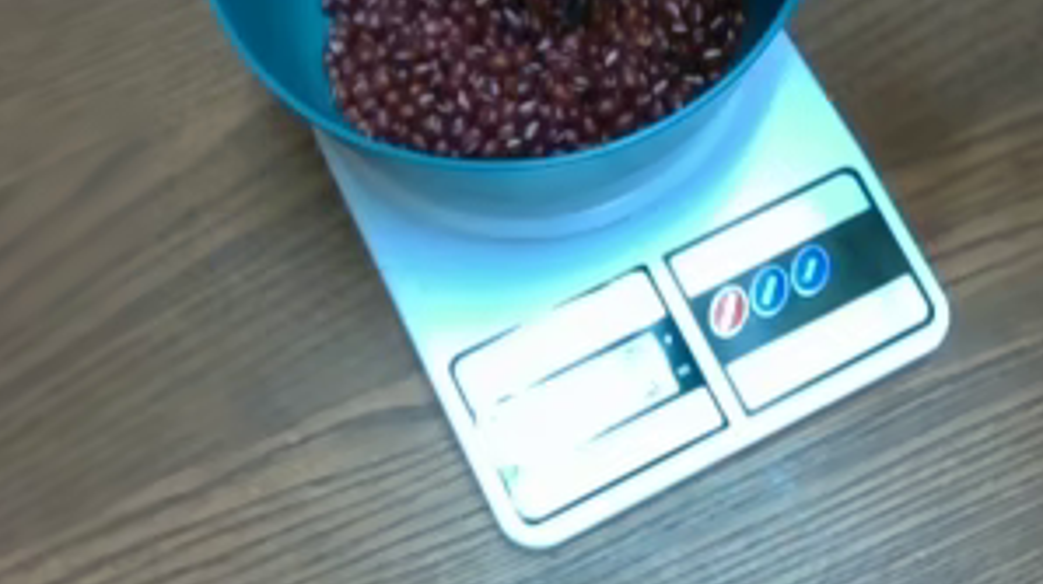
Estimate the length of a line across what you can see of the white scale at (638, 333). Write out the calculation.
True size ≈ 15.2 cm
Edges: (417, 351), (849, 136)
Size in pixels = √((849 - 417)² + (351 - 136)²) = 483 px
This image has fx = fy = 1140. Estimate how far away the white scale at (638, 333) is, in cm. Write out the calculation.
Distance = focal length × true size / size in pixels = 1140 × 15.2 / 483 = 35.9 cm
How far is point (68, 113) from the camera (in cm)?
39.8
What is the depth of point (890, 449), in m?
0.353
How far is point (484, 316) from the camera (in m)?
0.347
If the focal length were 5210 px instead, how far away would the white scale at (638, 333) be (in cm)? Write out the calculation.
Distance = focal length × true size / size in pixels = 5210 × 15.2 / 483 = 164.0 cm
